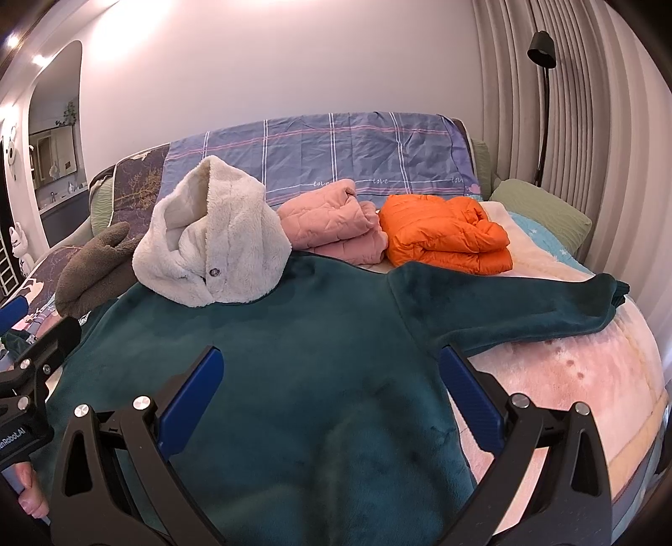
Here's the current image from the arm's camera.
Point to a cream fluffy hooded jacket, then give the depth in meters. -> (214,256), 0.34 meters
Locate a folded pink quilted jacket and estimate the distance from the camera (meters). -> (336,227), 0.41 meters
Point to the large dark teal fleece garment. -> (319,361)
